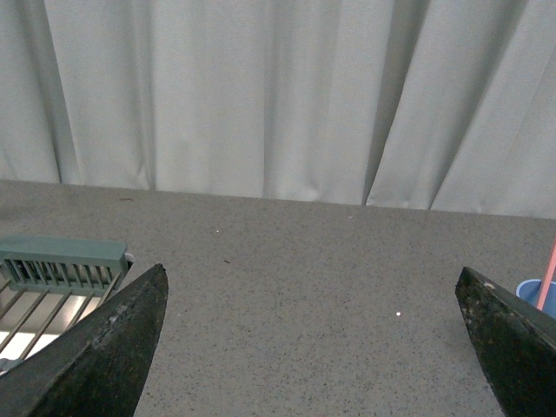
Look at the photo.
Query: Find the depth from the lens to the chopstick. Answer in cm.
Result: Close to 33.4 cm.
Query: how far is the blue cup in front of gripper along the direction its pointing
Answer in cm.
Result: 18.4 cm along the approach axis.
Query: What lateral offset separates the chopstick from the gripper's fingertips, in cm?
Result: Close to 25.4 cm right.
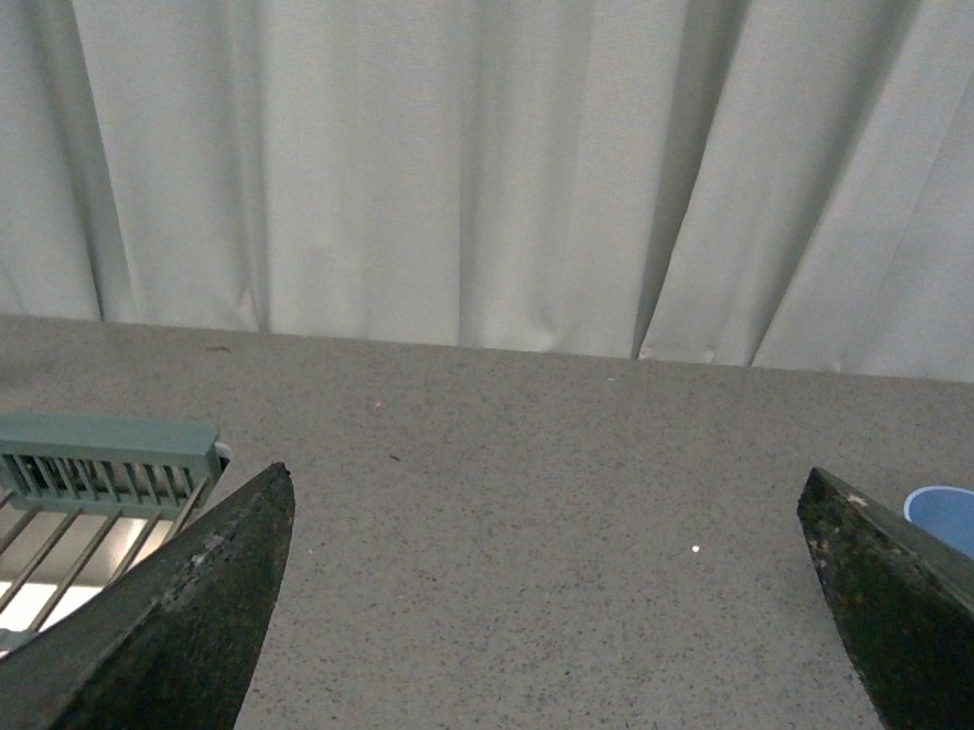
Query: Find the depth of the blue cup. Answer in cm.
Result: Close to 35.6 cm.
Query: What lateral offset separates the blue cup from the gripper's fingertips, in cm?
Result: Close to 26.0 cm right.
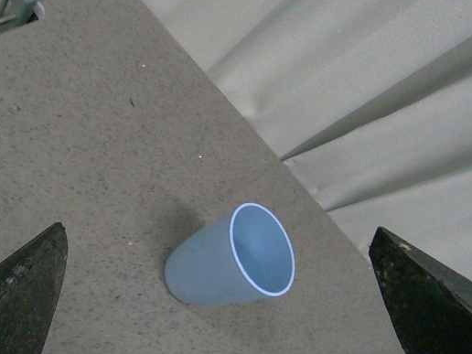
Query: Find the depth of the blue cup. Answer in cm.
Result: Close to 27.0 cm.
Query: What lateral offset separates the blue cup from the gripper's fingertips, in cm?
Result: Close to 3.1 cm right.
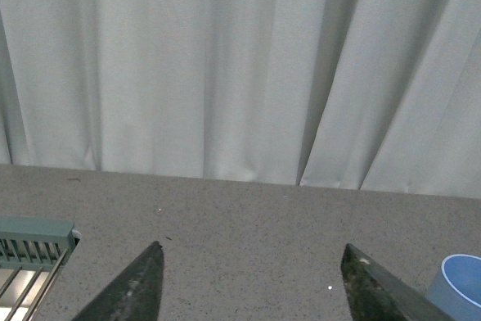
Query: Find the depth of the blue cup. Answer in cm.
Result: Close to 31.2 cm.
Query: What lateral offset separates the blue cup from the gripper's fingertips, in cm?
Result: Close to 21.9 cm right.
